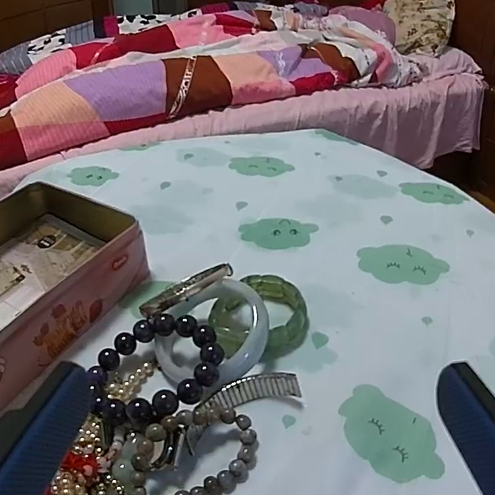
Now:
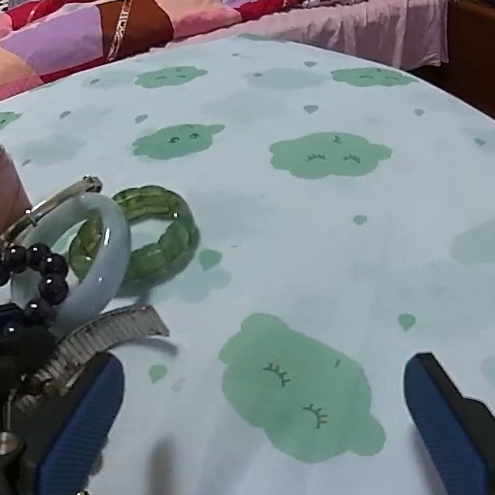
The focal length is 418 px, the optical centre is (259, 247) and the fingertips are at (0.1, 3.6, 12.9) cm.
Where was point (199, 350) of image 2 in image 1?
[320, 407]
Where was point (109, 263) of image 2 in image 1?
[259, 341]
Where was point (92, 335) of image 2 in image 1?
[240, 391]
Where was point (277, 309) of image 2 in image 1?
[376, 382]
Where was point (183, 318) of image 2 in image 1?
[306, 383]
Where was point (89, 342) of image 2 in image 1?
[236, 396]
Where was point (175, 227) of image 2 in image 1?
[297, 315]
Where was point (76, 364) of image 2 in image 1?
[223, 410]
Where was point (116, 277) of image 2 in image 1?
[259, 351]
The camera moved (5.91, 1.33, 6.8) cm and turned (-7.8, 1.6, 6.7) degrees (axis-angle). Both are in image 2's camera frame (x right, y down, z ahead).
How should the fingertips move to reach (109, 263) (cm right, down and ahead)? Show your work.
Same point in image 1: (259, 341)
Lens distortion: small
With the camera's turn undone = (259, 341) rotated by (7.8, -1.6, -6.7) degrees = (255, 283)
Shift in x = 255 − 109 = 146 px
Pixels from centre = 255 − 259 = -4 px
Depth = (focal length × move right − pixels from centre × move ahead) / shift = (418 × 5.91 − (-4) × 6.8) / 146 = (2470.38 − (-27.2)) / 146 = 2497.58 / 146 = 17.1 cm
Right of the camera ≈ -6.5 cm
Down from the camera ≈ 0.7 cm
Offset = (right, down, depth) − fingertips = (-6.5, 0.7, 17.1) − (0.1, 3.6, 12.9) = (-6.6, -2.9, 4.2) cm
Between the fingers? no
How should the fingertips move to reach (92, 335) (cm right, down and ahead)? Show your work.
Same point in image 1: (240, 391)
Lens distortion: too large to triangulate
Estimated depth ≈ 15.8 cm
Right of the camera ≈ -6.8 cm
Down from the camera ≈ 3.6 cm
Offset = (right, down, depth) − fingertips = (-6.8, 3.6, 15.8) − (0.1, 3.6, 12.9) = (-6.9, 0.0, 2.9) cm
Between the fingers? no
